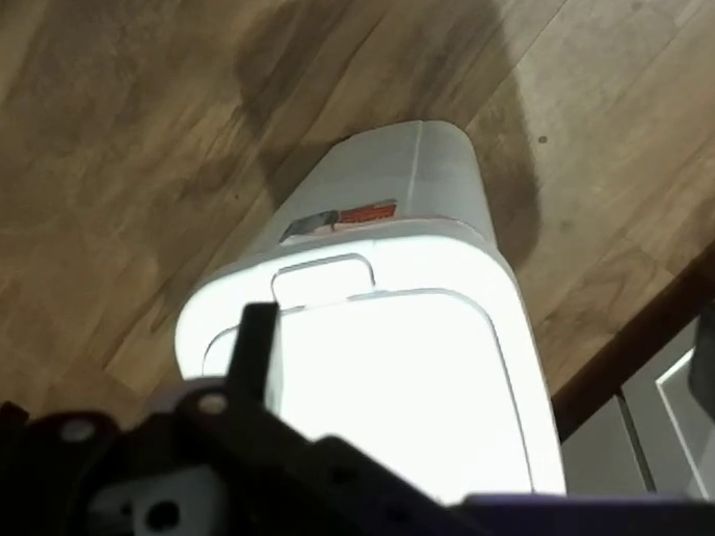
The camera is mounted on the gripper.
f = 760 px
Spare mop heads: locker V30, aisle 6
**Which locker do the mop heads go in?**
V30

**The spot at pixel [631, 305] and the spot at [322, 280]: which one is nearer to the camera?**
spot at [322, 280]

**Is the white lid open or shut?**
Shut

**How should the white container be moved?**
Hold both sides, keep it level

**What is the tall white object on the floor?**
A trash bin

